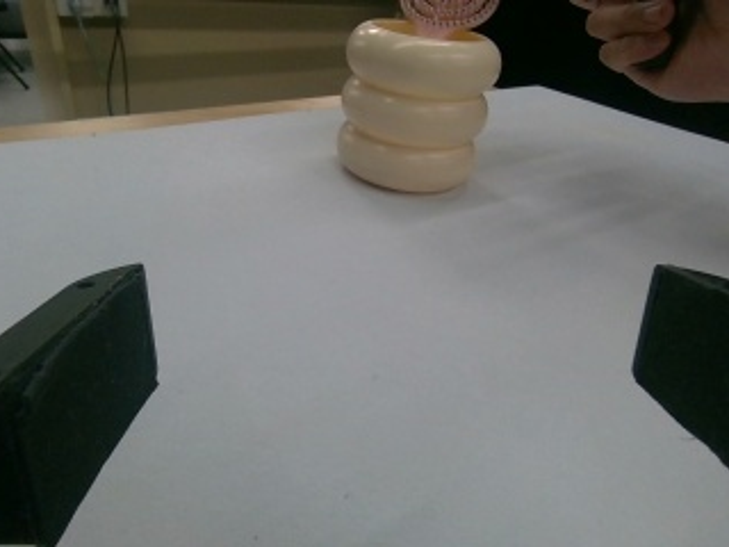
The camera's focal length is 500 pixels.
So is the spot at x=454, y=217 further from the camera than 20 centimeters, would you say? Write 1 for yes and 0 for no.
1

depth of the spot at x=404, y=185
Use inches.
13.4

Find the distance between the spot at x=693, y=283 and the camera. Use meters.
0.086

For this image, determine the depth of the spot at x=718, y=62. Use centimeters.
30.6

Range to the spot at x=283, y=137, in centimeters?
41.6

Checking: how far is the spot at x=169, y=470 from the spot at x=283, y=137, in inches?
12.5

